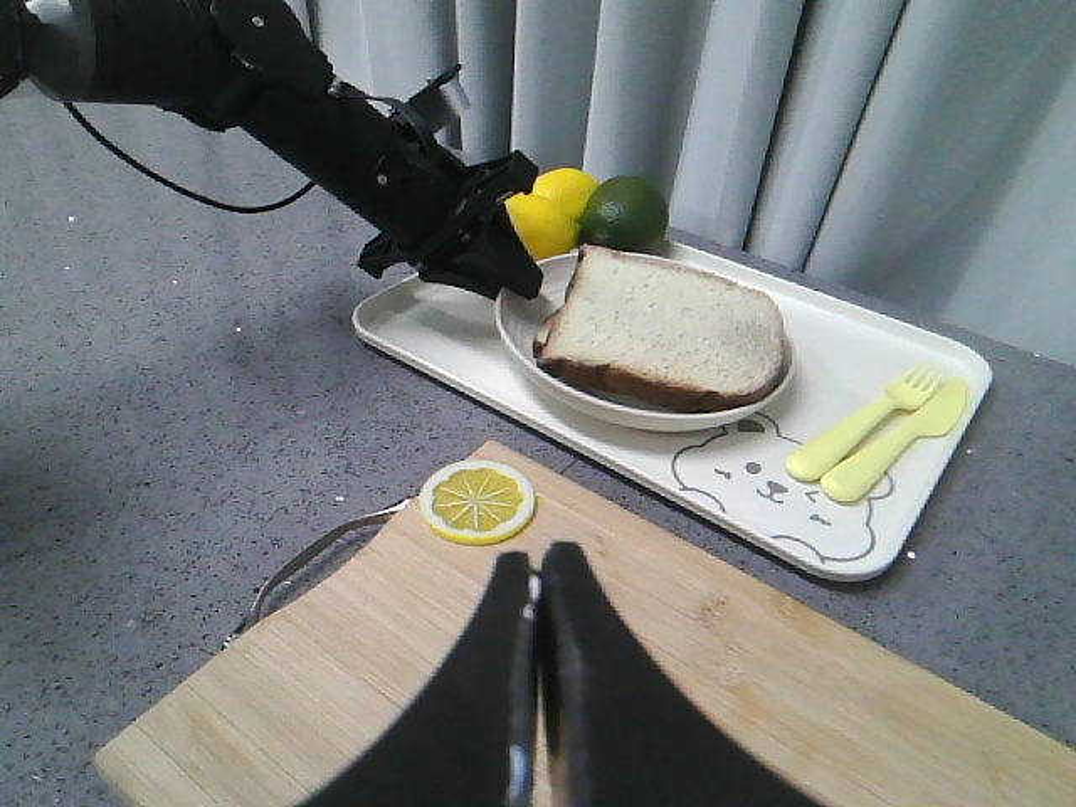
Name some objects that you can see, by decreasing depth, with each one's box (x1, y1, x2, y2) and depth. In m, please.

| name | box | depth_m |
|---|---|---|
| yellow lemon | [531, 168, 600, 220] | 0.657 |
| yellow lemon | [506, 193, 578, 261] | 0.609 |
| white plate | [494, 254, 794, 432] | 0.557 |
| yellow plastic fork | [785, 365, 943, 483] | 0.539 |
| bread slice | [535, 245, 789, 412] | 0.503 |
| white tray | [353, 244, 992, 582] | 0.470 |
| yellow plastic knife | [820, 378, 968, 503] | 0.462 |
| lemon slice | [419, 459, 536, 545] | 0.417 |
| wooden cutting board | [96, 442, 1076, 807] | 0.331 |

